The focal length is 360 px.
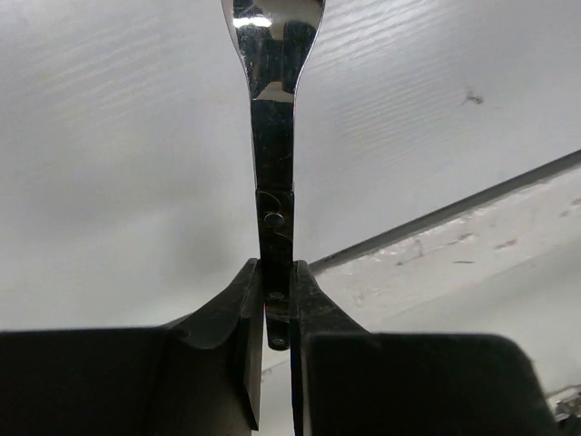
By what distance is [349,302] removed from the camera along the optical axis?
280 millimetres

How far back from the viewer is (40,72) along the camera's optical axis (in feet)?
0.461

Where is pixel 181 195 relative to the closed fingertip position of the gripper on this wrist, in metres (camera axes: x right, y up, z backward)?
(-0.054, 0.031, -0.040)

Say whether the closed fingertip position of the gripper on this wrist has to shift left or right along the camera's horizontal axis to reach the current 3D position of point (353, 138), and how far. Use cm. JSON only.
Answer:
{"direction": "right", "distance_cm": 3.9}

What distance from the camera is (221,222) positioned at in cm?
20.6

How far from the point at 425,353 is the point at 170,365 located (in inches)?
1.04

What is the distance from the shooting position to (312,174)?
20.2cm

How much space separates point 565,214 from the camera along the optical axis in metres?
0.278

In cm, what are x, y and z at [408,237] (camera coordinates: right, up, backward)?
(8.1, -1.0, -25.1)

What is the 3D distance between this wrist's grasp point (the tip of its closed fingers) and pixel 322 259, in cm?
10.1

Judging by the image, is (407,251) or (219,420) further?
(407,251)

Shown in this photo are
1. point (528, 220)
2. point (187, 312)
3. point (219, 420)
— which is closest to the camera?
point (219, 420)

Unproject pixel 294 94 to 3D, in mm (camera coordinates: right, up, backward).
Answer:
(0, 33, -92)

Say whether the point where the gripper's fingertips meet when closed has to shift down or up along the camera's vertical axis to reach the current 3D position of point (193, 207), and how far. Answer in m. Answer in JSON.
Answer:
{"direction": "up", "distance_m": 0.025}

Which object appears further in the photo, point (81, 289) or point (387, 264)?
point (387, 264)

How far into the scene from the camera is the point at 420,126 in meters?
0.200

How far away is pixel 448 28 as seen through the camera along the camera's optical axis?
170 millimetres

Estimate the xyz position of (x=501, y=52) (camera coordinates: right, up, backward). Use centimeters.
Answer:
(10.9, 8.9, -18.4)

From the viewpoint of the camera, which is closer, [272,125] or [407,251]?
[272,125]

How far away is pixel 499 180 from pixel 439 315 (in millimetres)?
149

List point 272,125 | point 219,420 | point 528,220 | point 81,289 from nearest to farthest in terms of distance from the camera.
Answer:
point 219,420, point 272,125, point 81,289, point 528,220

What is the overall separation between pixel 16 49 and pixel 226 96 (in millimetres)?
81

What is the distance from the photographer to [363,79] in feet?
0.574

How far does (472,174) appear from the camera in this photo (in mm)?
232

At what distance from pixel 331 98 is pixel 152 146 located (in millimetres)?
91

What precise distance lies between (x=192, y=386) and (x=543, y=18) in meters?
0.229

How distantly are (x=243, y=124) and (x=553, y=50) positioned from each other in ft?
0.564
